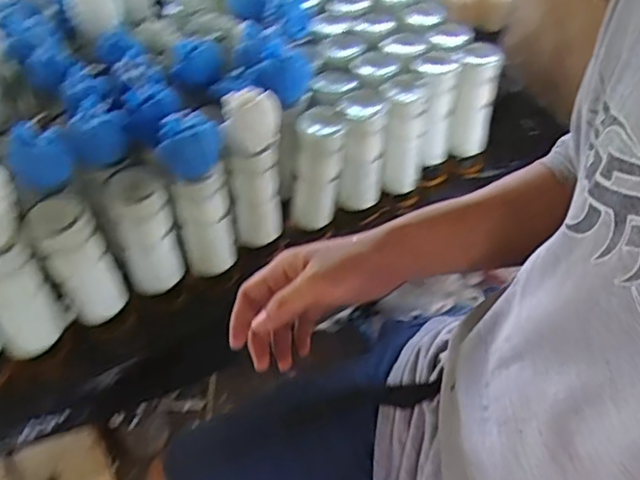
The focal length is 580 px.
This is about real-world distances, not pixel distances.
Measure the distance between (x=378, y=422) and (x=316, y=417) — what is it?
62mm

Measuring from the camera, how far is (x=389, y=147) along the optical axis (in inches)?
32.99

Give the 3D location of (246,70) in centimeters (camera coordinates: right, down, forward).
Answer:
(-9.9, -22.8, 77.9)

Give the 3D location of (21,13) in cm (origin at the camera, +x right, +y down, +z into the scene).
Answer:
(-41.4, -31.4, 80.3)

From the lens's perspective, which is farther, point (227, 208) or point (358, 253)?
point (227, 208)

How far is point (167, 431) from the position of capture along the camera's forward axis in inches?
43.55

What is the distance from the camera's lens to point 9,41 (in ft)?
2.597

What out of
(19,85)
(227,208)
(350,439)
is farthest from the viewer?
(19,85)

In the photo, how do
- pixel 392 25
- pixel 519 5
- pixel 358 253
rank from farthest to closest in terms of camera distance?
pixel 519 5, pixel 392 25, pixel 358 253

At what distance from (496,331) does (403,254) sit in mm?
97

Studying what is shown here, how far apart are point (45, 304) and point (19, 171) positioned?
0.513 feet

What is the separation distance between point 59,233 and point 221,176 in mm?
193

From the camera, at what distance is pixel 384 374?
0.576 m

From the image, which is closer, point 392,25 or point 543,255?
point 543,255

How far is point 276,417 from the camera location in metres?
0.588

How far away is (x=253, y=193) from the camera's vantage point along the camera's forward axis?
2.490 feet

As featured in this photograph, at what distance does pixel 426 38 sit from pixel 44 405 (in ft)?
2.518

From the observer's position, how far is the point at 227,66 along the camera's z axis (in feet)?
2.666

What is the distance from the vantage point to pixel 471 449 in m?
0.400

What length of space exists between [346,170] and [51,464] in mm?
694

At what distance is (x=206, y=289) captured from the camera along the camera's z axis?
2.626 feet

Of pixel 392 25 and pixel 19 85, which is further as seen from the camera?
pixel 392 25

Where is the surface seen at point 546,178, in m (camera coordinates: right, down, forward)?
(0.190, -0.051, 0.485)
